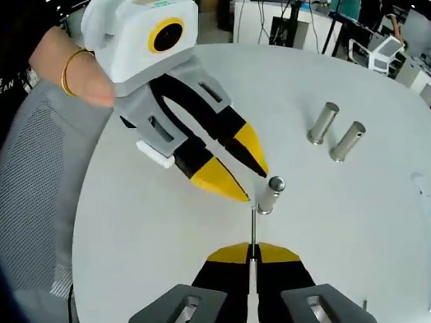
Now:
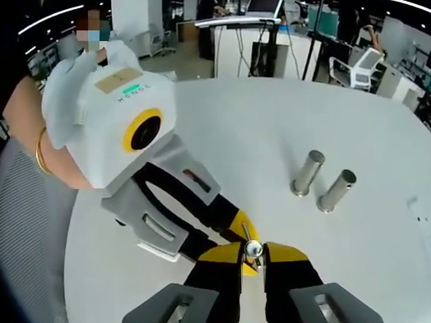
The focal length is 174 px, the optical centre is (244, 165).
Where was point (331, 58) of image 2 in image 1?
[351, 40]
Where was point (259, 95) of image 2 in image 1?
[280, 60]
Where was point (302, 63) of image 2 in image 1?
[322, 41]
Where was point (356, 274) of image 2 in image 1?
[362, 224]
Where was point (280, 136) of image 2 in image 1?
[298, 94]
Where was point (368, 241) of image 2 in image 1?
[374, 197]
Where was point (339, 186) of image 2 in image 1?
[350, 135]
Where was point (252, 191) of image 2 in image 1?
[272, 134]
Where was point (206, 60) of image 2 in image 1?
[223, 31]
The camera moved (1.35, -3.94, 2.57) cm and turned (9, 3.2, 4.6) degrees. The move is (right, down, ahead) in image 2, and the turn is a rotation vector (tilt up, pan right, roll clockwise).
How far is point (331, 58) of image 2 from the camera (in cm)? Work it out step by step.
Same point in image 1: (351, 40)
Lens distortion: too large to triangulate
Depth by eye ≈ 166.4 cm
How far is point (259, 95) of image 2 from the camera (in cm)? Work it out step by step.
Same point in image 1: (280, 60)
Lens distortion: too large to triangulate
Depth by eye ≈ 37.4 cm
